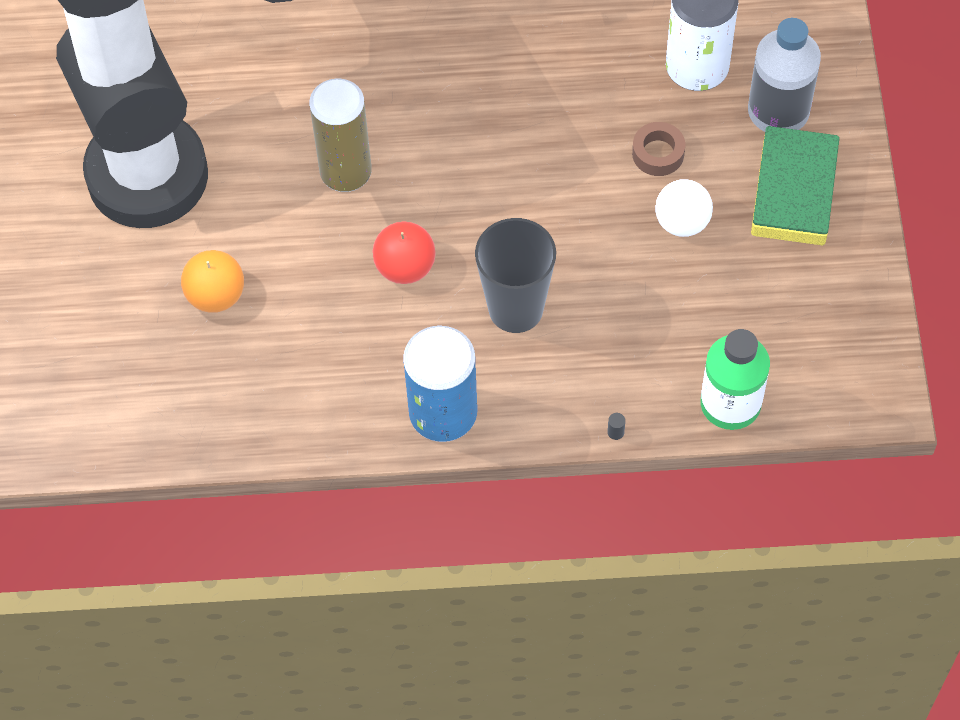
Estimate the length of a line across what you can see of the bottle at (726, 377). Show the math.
Actual span ≈ 5.7 cm
Edges: (704, 373), (765, 384)
Span in the image = √((765 - 704)² + (384 - 373)²) = 62 px
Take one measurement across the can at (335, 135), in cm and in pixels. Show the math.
Actual span ≈ 5.2 cm
Edges: (314, 138), (367, 132)
Span in the image = √((367 - 314)² + (138 - 132)²) = 53 px
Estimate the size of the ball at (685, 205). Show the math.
Actual span ≈ 5.5 cm
Edges: (664, 228), (703, 188)
Span in the image = √((703 - 664)² + (228 - 188)²) = 56 px
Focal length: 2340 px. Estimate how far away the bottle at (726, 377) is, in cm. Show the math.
Distance = focal length × actual span / span in the image = 2340 × 5.7 / 62 = 215.1 cm
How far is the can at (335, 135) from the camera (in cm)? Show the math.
Distance = focal length × actual span / span in the image = 2340 × 5.2 / 53 = 229.6 cm
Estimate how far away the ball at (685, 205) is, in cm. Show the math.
Distance = focal length × actual span / span in the image = 2340 × 5.5 / 56 = 229.8 cm
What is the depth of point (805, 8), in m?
2.459
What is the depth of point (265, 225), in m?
2.351
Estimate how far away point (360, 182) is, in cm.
235.6
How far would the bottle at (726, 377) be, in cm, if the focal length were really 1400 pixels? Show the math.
Distance = focal length × actual span / span in the image = 1400 × 5.7 / 62 = 128.7 cm
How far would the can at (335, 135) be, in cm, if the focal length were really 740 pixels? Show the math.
Distance = focal length × actual span / span in the image = 740 × 5.2 / 53 = 72.6 cm
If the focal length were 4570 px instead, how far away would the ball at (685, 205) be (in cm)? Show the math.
Distance = focal length × actual span / span in the image = 4570 × 5.5 / 56 = 448.8 cm
